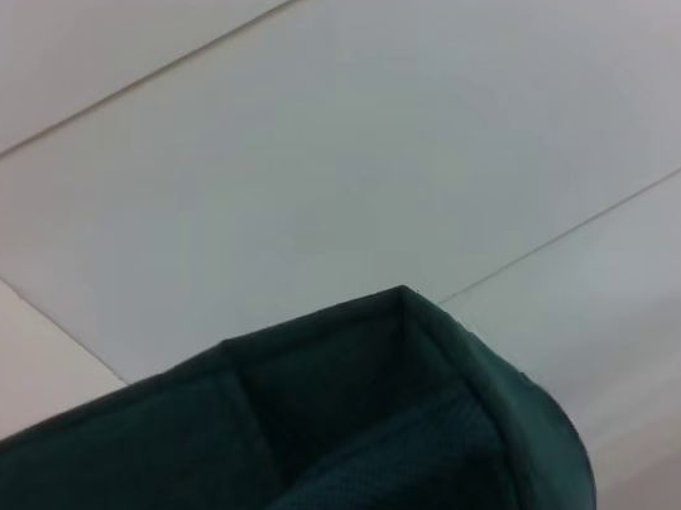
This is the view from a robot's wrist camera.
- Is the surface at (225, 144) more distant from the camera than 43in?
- nope
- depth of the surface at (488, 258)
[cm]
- around 69.7cm
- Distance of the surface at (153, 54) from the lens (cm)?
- around 39.9cm
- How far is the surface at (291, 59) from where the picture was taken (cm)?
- around 43.9cm
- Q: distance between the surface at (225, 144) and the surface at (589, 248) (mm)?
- around 440mm
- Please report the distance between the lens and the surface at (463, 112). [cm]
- around 53.6cm
